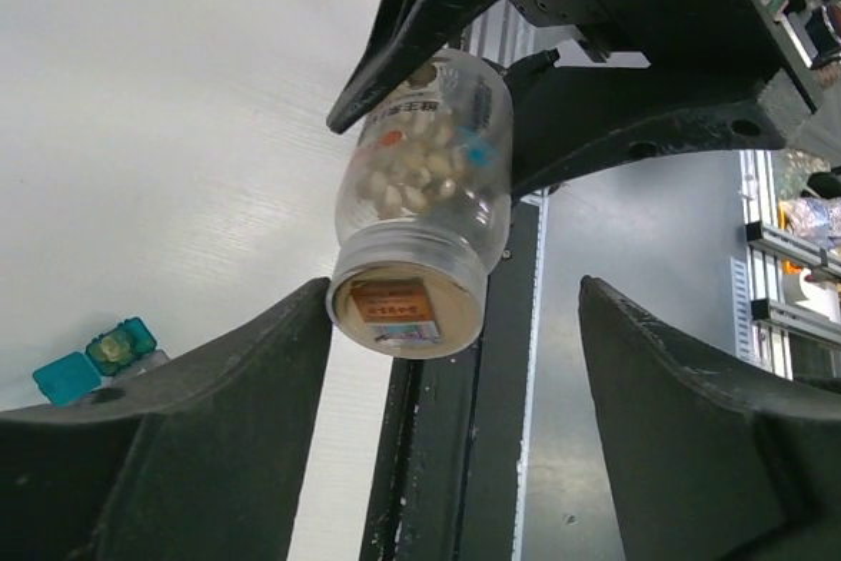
Is 0.01 m more than the distance from the fingertips to the bottle? Return a boolean. Answer: False
